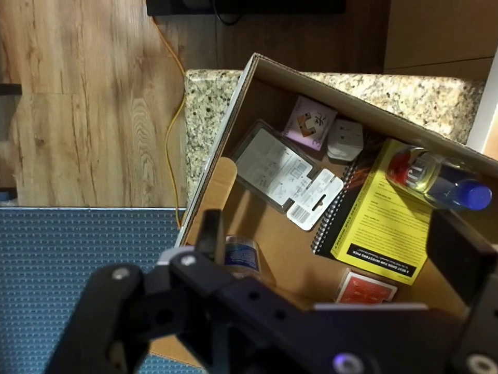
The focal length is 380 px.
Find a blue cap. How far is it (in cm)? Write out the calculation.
Pixel: (474, 194)
Edge pixels: (468, 208), (480, 183)
Span in the image = sqrt((480 - 468)^2 + (208 - 183)^2) = 28 px
True span: about 2.9 cm
Distance = focal length * true span / span in the image = 380 * 2.9 / 28 = 39.4 cm
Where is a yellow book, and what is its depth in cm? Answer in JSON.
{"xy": [380, 242], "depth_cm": 61.3}
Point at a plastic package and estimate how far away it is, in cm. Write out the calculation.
Pixel: (276, 170)
Edge pixels: (240, 143), (302, 191)
Span in the image = sqrt((302 - 240)^2 + (191 - 143)^2) = 78 px
True span: about 12.5 cm
Distance = focal length * true span / span in the image = 380 * 12.5 / 78 = 60.9 cm
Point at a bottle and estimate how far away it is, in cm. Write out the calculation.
Pixel: (431, 175)
Edge pixels: (432, 204), (448, 159)
Span in the image = sqrt((448 - 432)^2 + (204 - 159)^2) = 48 px
True span: about 5.9 cm
Distance = focal length * true span / span in the image = 380 * 5.9 / 48 = 46.7 cm
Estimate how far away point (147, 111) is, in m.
1.44
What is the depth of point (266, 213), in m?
0.63
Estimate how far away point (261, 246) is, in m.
0.65
